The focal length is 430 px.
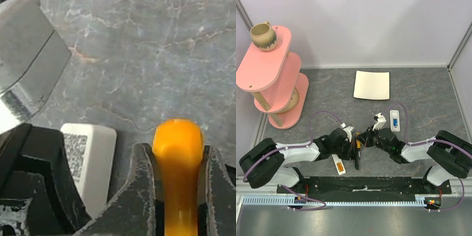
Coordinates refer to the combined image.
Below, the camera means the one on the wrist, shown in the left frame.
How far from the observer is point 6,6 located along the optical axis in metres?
0.125

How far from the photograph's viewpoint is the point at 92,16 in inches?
12.56

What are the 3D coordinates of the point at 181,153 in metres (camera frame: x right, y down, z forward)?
(0.019, 0.010, 0.124)

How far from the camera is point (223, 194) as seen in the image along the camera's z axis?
106 mm

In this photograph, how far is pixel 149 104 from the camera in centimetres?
25.8

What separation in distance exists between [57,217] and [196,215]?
64 millimetres

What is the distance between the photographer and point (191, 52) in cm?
24.0

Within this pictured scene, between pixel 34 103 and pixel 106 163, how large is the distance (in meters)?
0.157

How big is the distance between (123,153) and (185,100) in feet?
0.179

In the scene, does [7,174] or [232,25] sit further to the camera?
[232,25]

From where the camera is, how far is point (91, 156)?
0.258 metres

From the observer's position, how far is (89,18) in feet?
1.053

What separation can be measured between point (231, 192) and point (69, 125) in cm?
18.0

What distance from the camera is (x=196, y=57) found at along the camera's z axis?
0.774ft

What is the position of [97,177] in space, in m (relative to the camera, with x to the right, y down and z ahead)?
(-0.011, 0.035, 0.261)

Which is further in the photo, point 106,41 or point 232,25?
point 106,41

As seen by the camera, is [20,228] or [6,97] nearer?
[6,97]
